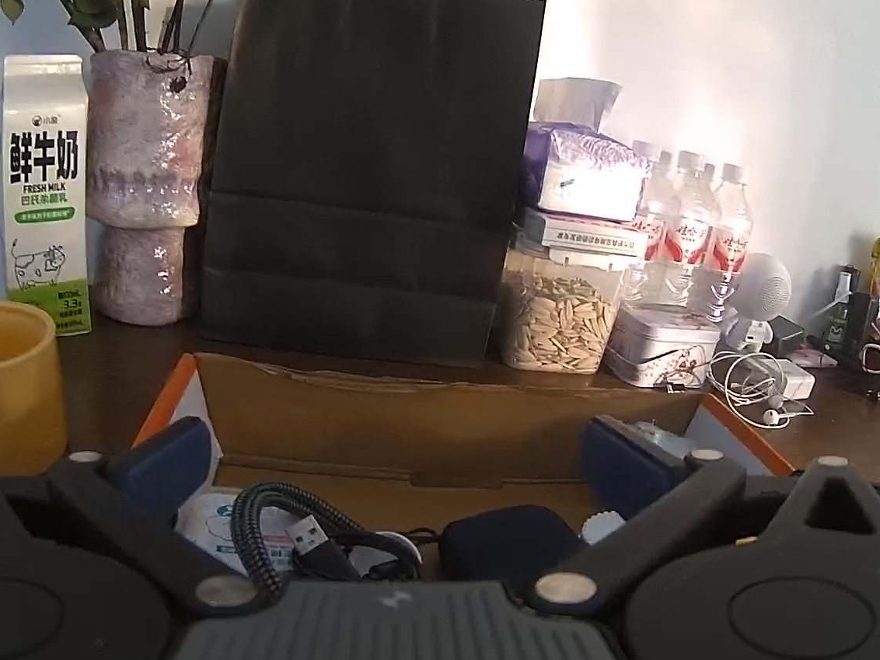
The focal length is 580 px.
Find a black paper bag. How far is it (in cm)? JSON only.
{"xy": [377, 109], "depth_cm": 45.7}
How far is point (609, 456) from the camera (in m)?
0.119
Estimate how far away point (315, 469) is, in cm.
32.8
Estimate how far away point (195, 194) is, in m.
0.471
